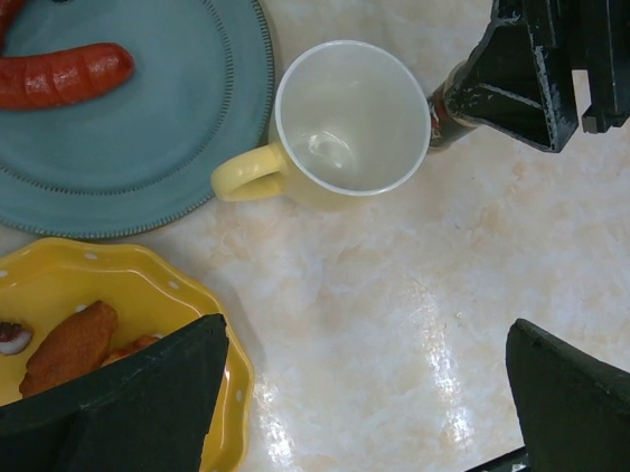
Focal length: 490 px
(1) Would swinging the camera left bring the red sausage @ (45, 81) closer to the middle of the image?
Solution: yes
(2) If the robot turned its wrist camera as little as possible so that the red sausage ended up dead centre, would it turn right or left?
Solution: left
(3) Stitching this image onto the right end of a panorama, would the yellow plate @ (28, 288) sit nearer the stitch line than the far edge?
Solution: yes
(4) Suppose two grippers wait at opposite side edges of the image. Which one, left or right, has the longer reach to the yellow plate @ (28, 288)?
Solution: right
